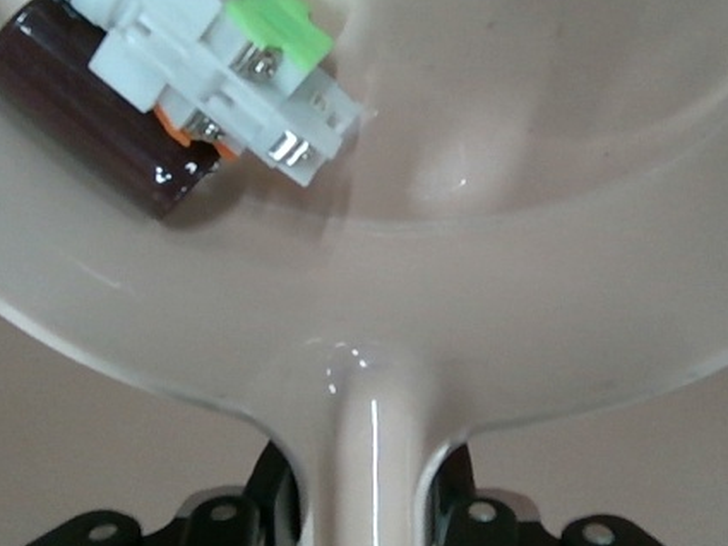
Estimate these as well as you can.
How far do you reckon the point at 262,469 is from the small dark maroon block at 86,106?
Around 9.0 centimeters.
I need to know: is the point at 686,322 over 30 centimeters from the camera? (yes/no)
No.
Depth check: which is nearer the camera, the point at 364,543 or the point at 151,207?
The point at 364,543.
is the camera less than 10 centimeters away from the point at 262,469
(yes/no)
No.
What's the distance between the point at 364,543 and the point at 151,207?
Around 9.1 centimeters.
